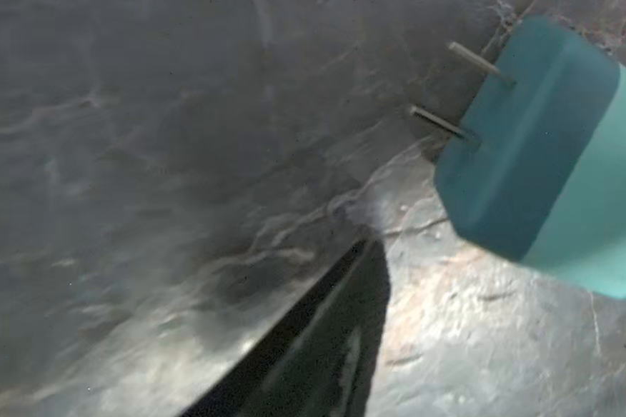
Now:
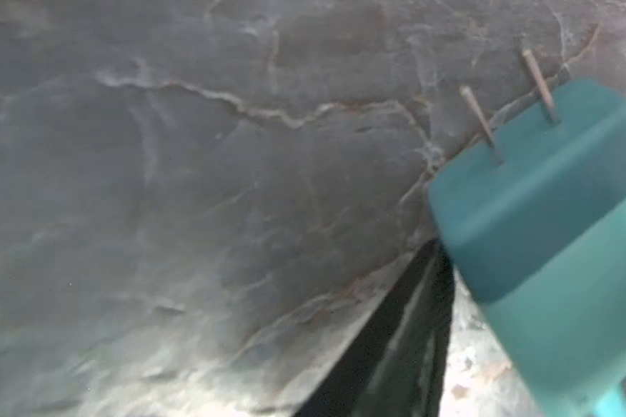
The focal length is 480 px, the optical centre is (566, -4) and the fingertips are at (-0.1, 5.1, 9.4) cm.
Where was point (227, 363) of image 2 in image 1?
[356, 196]
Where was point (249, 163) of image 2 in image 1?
[350, 24]
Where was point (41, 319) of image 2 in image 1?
[199, 165]
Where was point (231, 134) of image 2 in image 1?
out of view
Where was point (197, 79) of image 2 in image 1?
out of view
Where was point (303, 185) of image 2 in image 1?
[397, 42]
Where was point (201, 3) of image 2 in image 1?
out of view
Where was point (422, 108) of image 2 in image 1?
out of view
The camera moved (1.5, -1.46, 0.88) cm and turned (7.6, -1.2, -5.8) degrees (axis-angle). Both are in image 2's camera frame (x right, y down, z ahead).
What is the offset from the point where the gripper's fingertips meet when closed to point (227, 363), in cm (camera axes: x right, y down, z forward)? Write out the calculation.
Match in image 1: (356, 196)
Lens distortion: small
Without the rotation = (356, 196) rotated by (-7.6, 1.2, 5.8) degrees = (331, 249)
Shift in y = 249 - 363 = -114 px
Pixels from centre = 249 - (-4) = 253 px
Depth = (focal length * move down - pixels from centre * move ahead) / shift = (480 * (-1.46) - 253 * 0.88) / (-114) = (-700.8 - 222.64) / (-114) = -923.44 / (-114) = 8.1 cm
Right of the camera ~ -5.7 cm
Down from the camera ~ 5.8 cm
From the fingertips = (right, down, depth) - fingertips = (-5.7, 5.8, 8.1) - (-0.1, 5.1, 9.4) = (-5.6, 0.7, -1.3) cm
Between the fingers? no
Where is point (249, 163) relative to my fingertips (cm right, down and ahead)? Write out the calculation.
Match in image 1: (350, 24)
Lens distortion: small
Without the rotation = (350, 24) rotated by (-7.6, 1.2, 5.8) degrees = (354, 66)
Shift in x = 354 - 249 = 105 px
Pixels from centre = 354 - 566 = -212 px
Depth = (focal length * move right - pixels from centre * move ahead) / shift = (480 * 1.5 - (-212) * 0.88) / 105 = (720 - (-186.56)) / 105 = 906.56 / 105 = 8.6 cm
Right of the camera ~ -5.7 cm
Down from the camera ~ 2.8 cm
From the fingertips = (right, down, depth) - fingertips = (-5.7, 2.8, 8.6) - (-0.1, 5.1, 9.4) = (-5.6, -2.3, -0.8) cm
Between the fingers? no
